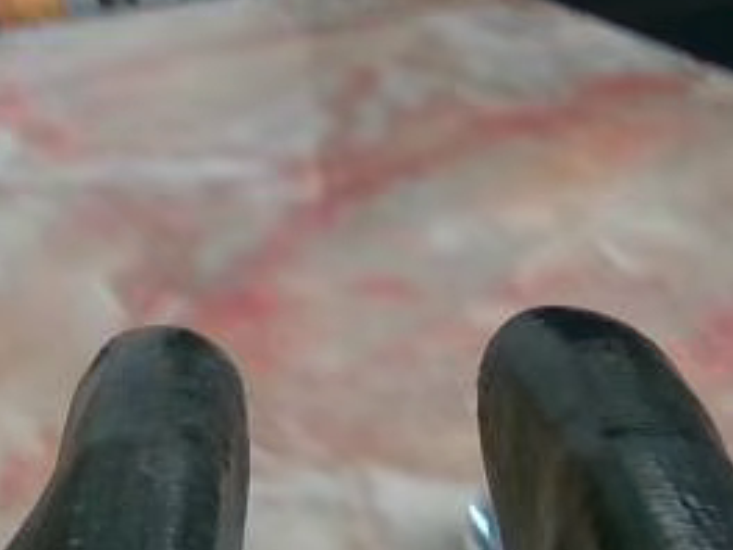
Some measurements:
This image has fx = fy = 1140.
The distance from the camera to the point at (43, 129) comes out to 62.7cm.
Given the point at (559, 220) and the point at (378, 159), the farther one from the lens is the point at (378, 159).
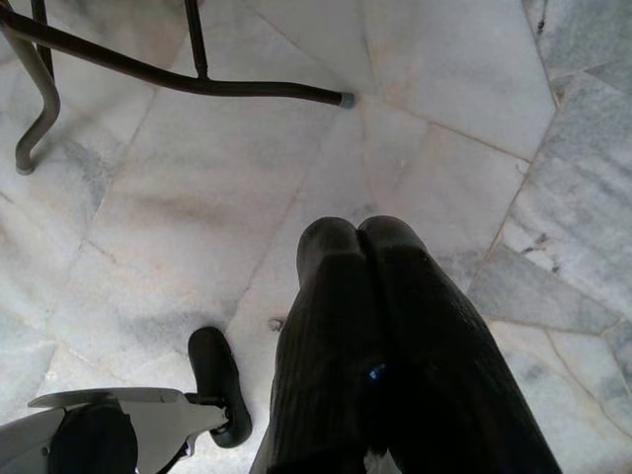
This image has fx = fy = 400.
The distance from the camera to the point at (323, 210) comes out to 66.2cm.
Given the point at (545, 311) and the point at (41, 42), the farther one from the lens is the point at (545, 311).
